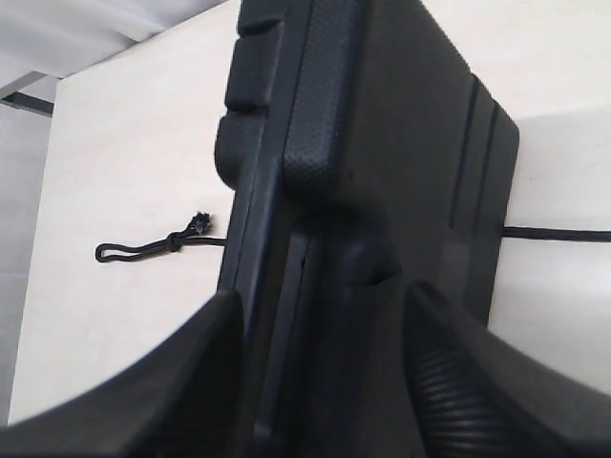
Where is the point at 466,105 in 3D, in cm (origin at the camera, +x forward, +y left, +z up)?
(21.5, -7.3, 4.8)

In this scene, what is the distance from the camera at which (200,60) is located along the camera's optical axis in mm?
545

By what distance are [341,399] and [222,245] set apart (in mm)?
338

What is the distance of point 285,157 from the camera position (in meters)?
0.133

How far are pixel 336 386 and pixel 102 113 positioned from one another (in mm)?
617

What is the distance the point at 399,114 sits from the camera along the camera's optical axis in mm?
160

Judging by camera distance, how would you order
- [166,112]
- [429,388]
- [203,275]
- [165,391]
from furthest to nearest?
[166,112] > [203,275] > [429,388] > [165,391]

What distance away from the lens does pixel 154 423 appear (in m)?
0.060

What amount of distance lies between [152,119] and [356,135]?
1.627ft

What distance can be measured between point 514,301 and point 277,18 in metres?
0.243

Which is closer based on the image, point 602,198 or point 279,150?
point 279,150

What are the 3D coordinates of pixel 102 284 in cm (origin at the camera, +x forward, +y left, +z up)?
(58.5, 24.9, -9.2)

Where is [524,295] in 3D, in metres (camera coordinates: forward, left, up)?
(0.301, -0.140, -0.054)

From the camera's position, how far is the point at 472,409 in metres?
0.073

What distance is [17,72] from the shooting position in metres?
0.832

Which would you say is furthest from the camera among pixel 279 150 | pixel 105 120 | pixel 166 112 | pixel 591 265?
pixel 105 120

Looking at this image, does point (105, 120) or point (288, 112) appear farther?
point (105, 120)

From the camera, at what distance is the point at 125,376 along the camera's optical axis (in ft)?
0.250

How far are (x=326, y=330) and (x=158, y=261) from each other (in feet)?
1.384

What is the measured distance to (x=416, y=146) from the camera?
17.5 centimetres

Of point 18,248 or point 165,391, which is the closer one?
point 165,391

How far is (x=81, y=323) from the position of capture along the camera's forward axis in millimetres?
597

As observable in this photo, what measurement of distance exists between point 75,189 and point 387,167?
2.013 feet
